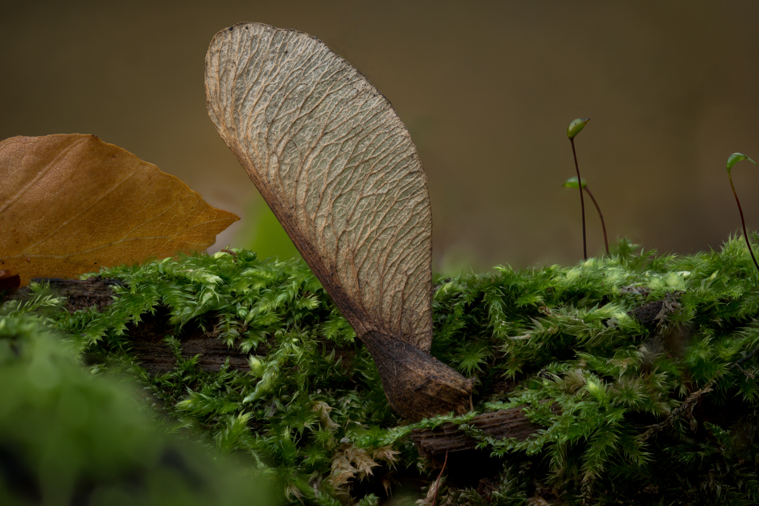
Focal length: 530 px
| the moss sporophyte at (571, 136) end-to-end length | 0.5 in. |
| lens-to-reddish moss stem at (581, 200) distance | 2.0 in. |
